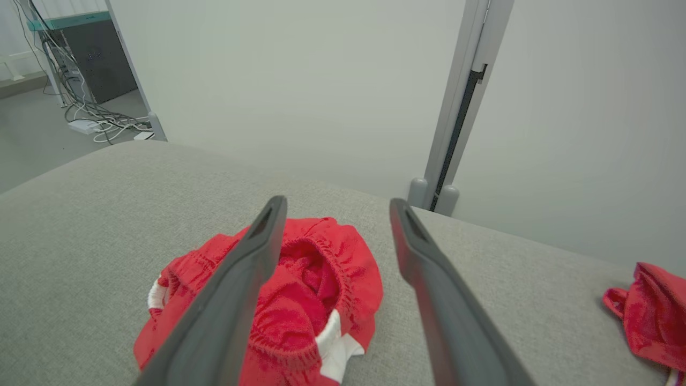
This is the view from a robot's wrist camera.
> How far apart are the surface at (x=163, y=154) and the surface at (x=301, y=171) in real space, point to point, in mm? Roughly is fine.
374 mm.
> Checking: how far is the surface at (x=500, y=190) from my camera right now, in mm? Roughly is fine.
564 mm.
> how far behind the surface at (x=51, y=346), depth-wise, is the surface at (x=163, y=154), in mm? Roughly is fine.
283 mm.
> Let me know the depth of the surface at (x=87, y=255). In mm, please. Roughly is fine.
272 mm.
